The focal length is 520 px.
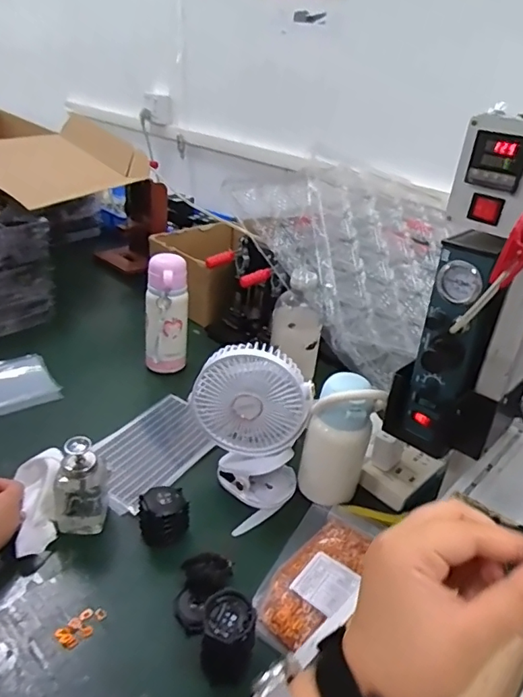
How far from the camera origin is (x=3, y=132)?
1674 mm

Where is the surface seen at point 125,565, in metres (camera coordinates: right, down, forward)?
(-0.157, 0.251, 0.596)

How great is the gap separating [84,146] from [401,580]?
1.510 metres

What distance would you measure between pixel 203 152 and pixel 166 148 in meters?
0.123

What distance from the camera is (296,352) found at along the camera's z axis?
0.847m

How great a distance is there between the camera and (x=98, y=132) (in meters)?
1.502

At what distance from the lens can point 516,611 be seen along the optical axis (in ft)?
0.766

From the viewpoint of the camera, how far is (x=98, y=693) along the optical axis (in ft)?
1.541

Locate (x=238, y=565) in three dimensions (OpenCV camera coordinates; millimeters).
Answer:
(-27, 254, 604)

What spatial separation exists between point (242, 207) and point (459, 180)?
1.204 feet

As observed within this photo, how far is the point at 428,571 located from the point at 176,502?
0.418 metres

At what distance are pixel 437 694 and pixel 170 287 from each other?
2.367ft

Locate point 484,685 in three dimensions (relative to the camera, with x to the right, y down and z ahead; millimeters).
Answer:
(158, 240, 367)

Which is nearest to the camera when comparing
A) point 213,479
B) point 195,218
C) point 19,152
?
point 213,479

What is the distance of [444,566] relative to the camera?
252mm

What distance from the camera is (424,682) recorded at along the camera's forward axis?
234 millimetres

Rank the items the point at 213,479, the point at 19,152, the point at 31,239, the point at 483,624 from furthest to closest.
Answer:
the point at 19,152 > the point at 31,239 > the point at 213,479 > the point at 483,624

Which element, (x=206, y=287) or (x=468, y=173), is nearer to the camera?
(x=468, y=173)

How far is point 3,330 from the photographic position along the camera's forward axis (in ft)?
3.340

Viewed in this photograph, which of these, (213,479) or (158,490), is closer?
(158,490)

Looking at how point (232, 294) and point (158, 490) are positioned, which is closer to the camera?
point (158, 490)

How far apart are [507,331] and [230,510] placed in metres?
0.403

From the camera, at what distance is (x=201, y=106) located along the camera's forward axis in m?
1.738
